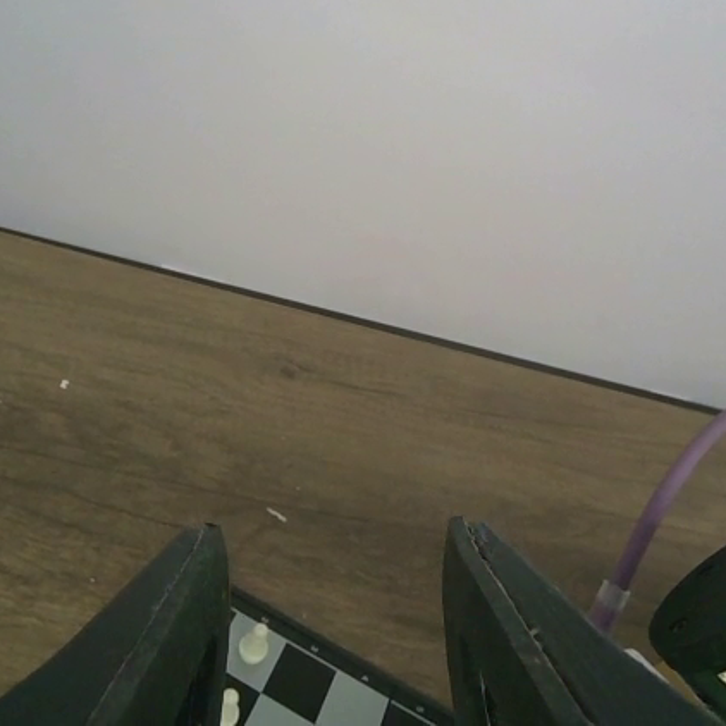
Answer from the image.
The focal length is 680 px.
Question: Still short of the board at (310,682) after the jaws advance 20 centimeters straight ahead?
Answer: No

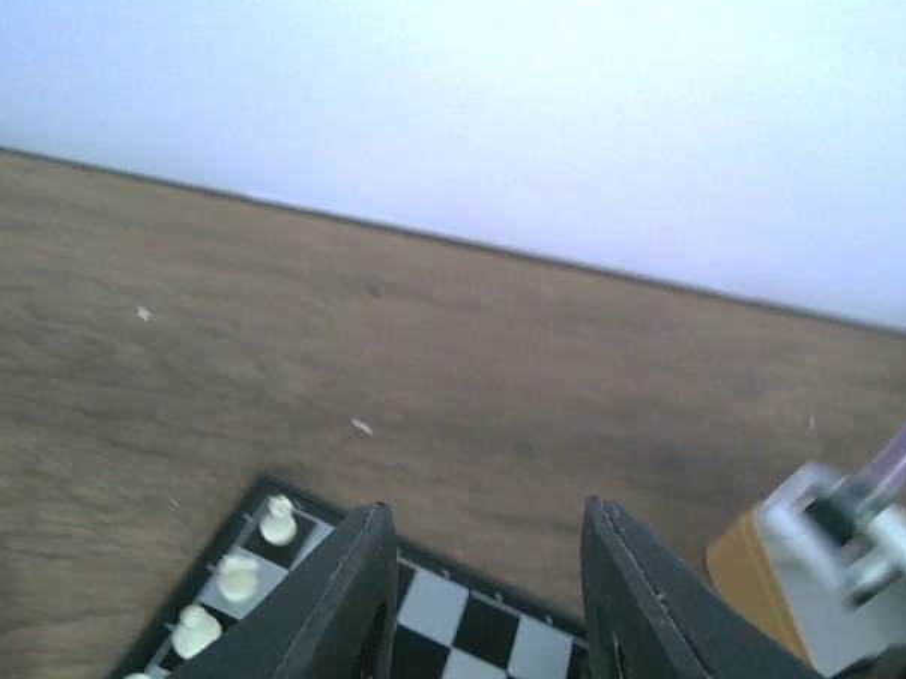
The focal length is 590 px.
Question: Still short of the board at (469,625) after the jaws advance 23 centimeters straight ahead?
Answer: No

